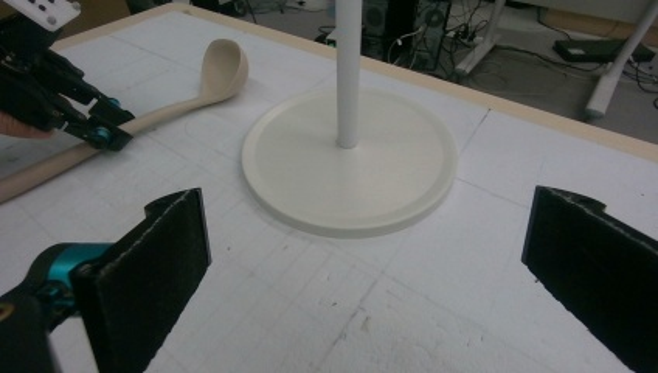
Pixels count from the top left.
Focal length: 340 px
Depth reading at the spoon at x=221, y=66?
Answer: 16.2 inches.
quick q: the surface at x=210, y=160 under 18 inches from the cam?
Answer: Yes.
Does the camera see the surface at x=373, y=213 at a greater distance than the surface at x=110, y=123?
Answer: No.
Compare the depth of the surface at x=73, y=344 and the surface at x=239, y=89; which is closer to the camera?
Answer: The surface at x=73, y=344.
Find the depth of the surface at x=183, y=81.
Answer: 17.6 inches.
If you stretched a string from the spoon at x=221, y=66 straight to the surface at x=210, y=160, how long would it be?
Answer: 5.7 inches.
